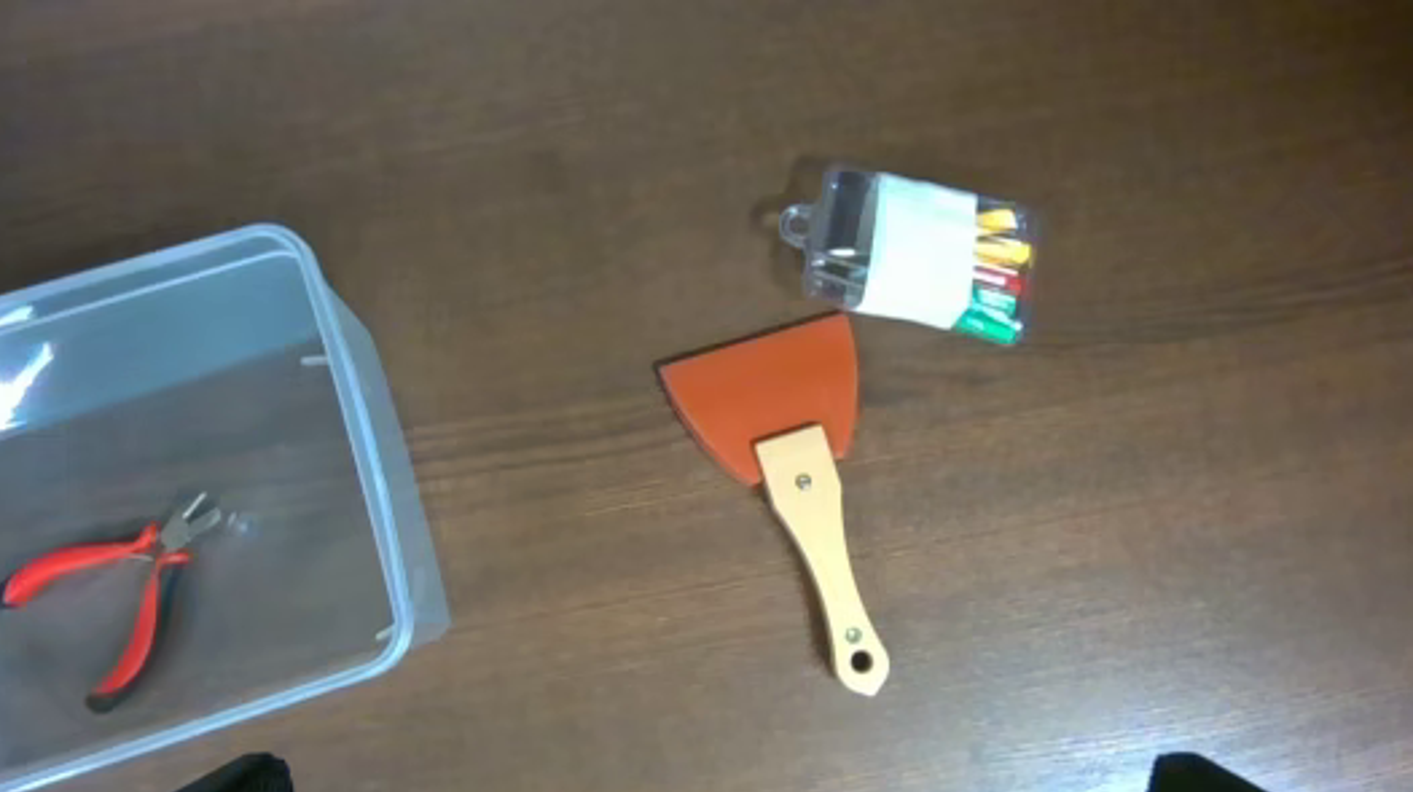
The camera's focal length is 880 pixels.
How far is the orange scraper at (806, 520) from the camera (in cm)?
42.9
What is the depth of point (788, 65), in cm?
46.8
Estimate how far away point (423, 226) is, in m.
0.452
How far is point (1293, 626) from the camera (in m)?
0.428
